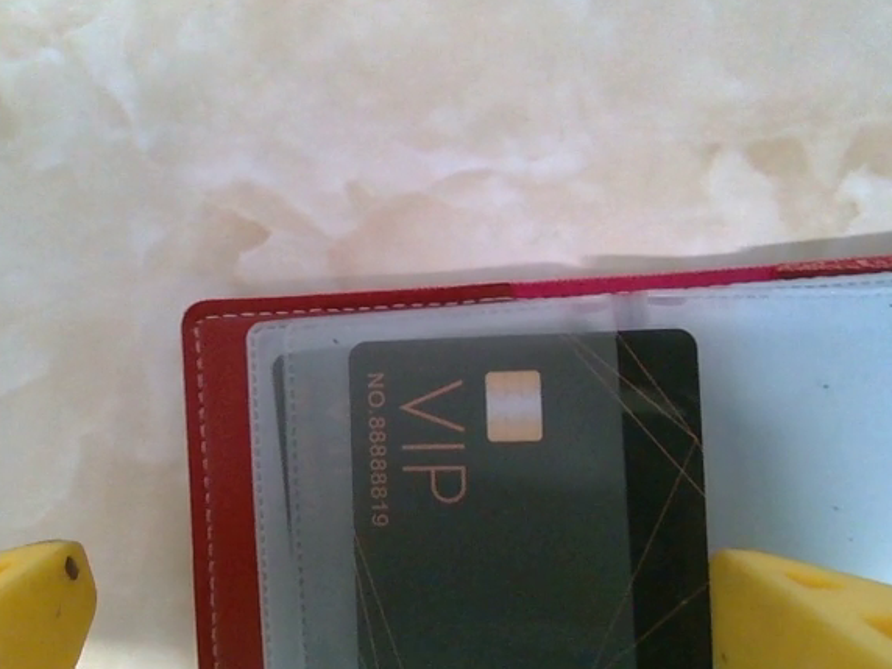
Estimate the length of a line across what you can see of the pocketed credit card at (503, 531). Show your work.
Actual span ≈ 5.6 cm
Edges: (356, 537), (705, 524)
Span in the image = √((705 - 356)² + (537 - 524)²) = 349 px
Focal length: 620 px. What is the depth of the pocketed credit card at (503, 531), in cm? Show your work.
Depth = focal length · actual span / span in the image = 620 · 5.6 / 349 = 9.9 cm
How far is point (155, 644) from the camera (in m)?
0.11
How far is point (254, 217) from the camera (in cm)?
11.4
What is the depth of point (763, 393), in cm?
9.6
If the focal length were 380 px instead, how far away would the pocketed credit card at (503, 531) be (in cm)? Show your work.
Depth = focal length · actual span / span in the image = 380 · 5.6 / 349 = 6.1 cm
